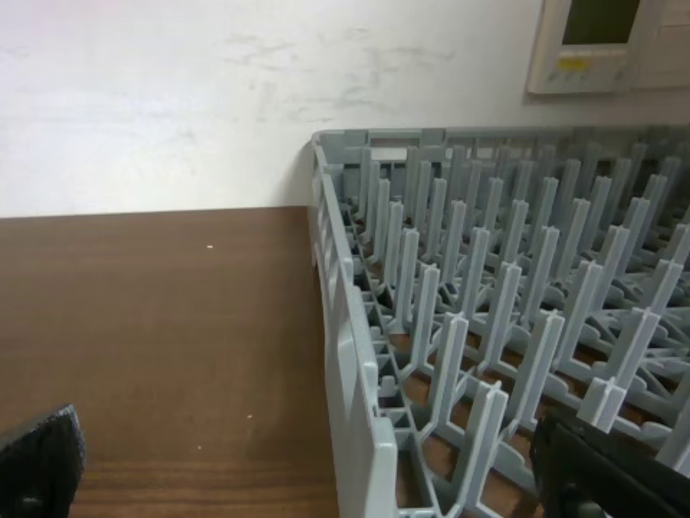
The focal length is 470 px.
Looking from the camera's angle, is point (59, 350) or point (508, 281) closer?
point (508, 281)

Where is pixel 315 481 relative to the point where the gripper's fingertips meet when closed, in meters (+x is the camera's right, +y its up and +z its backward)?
(-0.008, -0.097, -0.180)

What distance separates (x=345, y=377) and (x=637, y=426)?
203 mm

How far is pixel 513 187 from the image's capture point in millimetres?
604

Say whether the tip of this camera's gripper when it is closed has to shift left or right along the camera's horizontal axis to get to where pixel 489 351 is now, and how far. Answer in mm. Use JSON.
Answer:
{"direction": "right", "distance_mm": 112}

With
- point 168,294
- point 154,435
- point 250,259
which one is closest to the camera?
point 154,435

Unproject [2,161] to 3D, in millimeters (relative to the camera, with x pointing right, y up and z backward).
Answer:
(-422, 120, -532)

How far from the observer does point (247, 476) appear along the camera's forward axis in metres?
0.273

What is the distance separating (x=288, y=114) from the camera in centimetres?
56.2

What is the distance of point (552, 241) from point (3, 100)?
0.592 m

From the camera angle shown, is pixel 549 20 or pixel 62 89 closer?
pixel 62 89

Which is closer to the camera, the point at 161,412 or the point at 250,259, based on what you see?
the point at 161,412

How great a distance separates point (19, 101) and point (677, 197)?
2.603ft

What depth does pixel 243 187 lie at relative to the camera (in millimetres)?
598

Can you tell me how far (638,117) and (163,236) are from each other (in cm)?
63.5

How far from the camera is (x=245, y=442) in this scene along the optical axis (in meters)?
0.294

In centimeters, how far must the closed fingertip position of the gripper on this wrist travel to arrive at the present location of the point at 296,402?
24.2

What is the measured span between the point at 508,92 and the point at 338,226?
1.280 ft

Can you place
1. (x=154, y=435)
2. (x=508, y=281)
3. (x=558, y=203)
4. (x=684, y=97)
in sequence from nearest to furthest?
(x=154, y=435)
(x=508, y=281)
(x=558, y=203)
(x=684, y=97)

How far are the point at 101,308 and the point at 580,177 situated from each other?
1.818 ft

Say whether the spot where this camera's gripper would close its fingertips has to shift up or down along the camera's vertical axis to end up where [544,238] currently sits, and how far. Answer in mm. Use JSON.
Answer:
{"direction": "up", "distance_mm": 50}

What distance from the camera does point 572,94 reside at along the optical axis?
2.010 ft

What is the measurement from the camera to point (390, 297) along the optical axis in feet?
1.343

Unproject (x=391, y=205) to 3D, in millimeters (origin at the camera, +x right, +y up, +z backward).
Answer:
(40, 48, -418)

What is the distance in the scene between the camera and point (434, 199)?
57.6cm

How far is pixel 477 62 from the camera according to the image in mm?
573

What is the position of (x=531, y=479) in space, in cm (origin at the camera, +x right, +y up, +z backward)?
(10.4, -12.4, -27.3)
